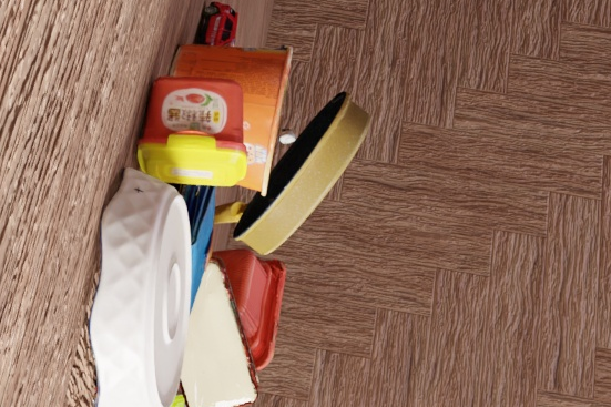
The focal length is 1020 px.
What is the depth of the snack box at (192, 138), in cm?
86.2
